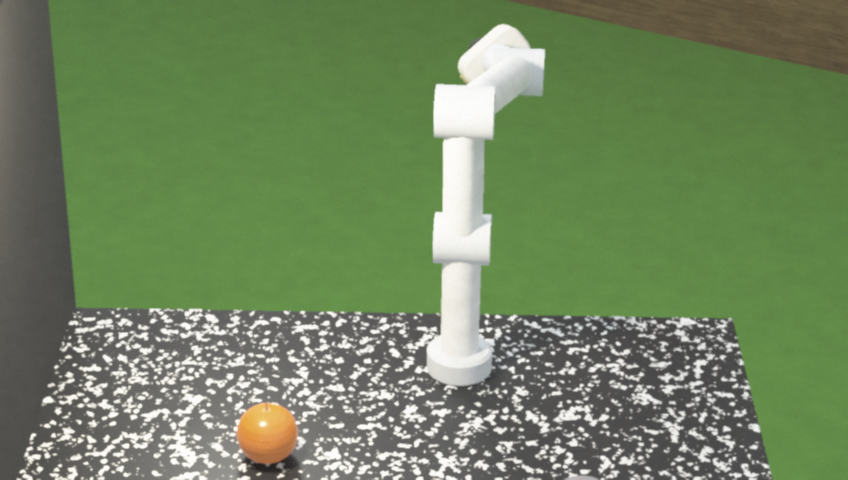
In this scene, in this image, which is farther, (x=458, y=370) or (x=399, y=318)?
(x=399, y=318)

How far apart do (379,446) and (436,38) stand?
323.0 centimetres

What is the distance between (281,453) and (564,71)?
123.04 inches

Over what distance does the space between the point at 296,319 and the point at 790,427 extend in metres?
1.50

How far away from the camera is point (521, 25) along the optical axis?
18.173 ft

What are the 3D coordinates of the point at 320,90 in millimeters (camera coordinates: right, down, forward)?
(-282, -407, 5125)

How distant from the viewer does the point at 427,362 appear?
2.47m

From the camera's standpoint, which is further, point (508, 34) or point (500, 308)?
point (500, 308)

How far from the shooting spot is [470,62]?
2688mm

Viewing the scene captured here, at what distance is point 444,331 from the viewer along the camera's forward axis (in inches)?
95.89

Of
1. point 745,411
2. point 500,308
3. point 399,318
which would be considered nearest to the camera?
point 745,411

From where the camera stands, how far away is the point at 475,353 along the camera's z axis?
245.2 centimetres

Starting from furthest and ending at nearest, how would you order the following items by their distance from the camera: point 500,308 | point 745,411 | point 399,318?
point 500,308 > point 399,318 > point 745,411

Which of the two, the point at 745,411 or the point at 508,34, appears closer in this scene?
the point at 745,411

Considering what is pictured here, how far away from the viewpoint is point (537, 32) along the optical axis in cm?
549.5

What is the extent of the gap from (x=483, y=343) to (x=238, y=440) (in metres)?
0.38

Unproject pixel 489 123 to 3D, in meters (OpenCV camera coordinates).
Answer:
(0.078, -0.139, 2.240)

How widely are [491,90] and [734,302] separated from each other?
204.4 centimetres

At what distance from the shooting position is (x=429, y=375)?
246.9 centimetres

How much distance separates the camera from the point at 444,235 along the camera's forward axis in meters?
2.35

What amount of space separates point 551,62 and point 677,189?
808 mm

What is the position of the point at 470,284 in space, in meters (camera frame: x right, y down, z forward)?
(0.059, 0.057, 2.392)

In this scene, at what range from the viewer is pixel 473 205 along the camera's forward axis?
232.8 cm
